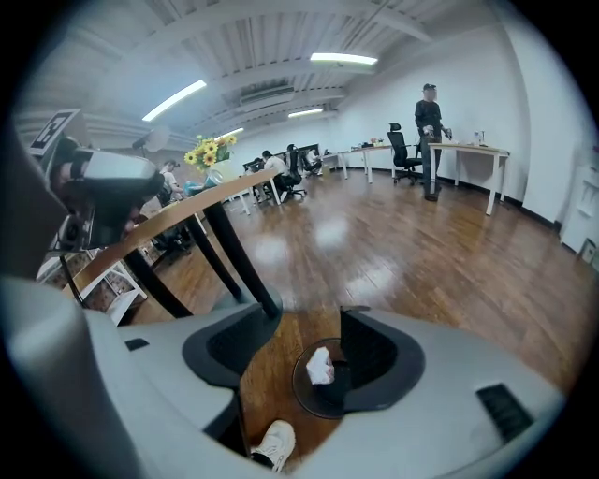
1. Which is closer to where the photo was taken from, the point at (x=259, y=228) or the point at (x=224, y=289)? Use a full sentence.
Of the point at (x=224, y=289) and the point at (x=259, y=228), the one nearer the lens is the point at (x=224, y=289).
2. Out of the point at (x=257, y=366) and the point at (x=402, y=299), which one is the farther away? Use a full sentence.
Comparing the point at (x=402, y=299) and the point at (x=257, y=366), the more distant object is the point at (x=402, y=299).
3. What's the distance from my viewpoint to the point at (x=400, y=283), in cm? Use a full sentence.
The point at (x=400, y=283) is at a depth of 70.4 centimeters.
